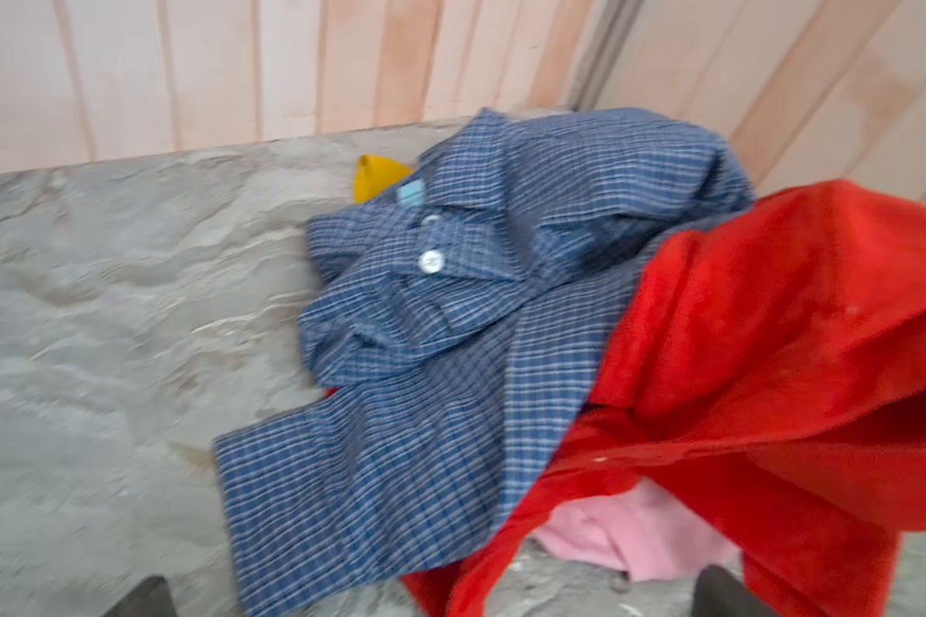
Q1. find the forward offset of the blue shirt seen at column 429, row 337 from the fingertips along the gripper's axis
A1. 7.9 in from the fingertips.

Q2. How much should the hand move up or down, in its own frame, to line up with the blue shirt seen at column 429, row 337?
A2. It's 2.6 in down.

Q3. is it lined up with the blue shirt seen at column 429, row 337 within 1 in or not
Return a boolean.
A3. false

